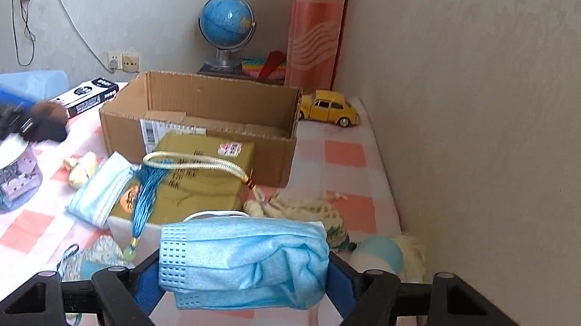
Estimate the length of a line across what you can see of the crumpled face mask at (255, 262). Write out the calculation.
True size: about 6.2 cm
Opposite edges: (159, 262), (328, 262)
Apparent size = 328 - 159 = 169 px
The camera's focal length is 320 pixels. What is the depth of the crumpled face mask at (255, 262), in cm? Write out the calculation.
Depth = focal length * true size / apparent size = 320 * 6.2 / 169 = 11.7 cm
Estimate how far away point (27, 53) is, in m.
1.369
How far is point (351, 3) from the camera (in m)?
0.731
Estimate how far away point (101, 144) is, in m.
0.417
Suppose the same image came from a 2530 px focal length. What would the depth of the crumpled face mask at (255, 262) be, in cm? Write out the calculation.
Depth = focal length * true size / apparent size = 2530 * 6.2 / 169 = 92.8 cm
